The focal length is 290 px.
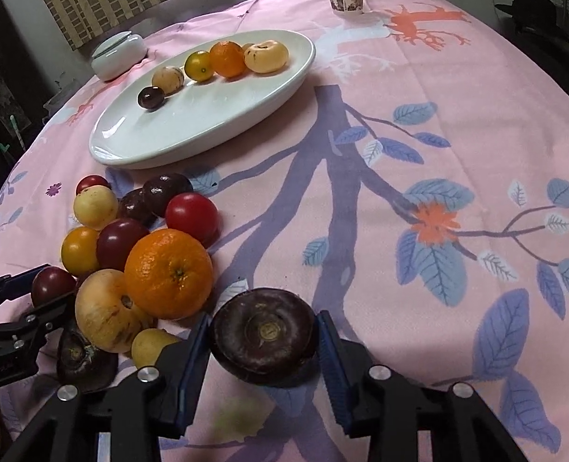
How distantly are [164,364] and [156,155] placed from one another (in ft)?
0.512

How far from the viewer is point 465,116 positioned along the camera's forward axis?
183mm

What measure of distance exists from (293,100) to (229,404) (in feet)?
0.779

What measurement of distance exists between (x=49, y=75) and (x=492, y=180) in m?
2.005

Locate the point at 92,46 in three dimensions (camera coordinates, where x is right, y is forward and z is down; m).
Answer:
(-0.960, 1.005, -0.983)

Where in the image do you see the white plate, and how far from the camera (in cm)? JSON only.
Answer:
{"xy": [222, 110], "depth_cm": 25.2}

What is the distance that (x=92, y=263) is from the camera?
0.164 metres

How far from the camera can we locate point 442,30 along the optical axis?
0.885ft

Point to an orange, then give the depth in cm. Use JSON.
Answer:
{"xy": [169, 273], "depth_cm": 12.3}

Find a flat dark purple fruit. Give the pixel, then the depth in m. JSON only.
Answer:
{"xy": [265, 334], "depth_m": 0.105}

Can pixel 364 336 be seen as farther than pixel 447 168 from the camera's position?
No

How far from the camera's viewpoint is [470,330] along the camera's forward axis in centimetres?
10.5

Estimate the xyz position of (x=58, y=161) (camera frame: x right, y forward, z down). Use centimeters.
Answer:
(-34.0, 32.9, -11.3)

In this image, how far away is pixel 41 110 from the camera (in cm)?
113.6

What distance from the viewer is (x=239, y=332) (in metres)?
0.106

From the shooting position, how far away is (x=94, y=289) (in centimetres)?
12.2

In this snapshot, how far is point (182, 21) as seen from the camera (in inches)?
38.33

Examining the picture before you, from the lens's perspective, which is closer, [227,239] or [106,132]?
[227,239]

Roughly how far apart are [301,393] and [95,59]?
28.75 inches
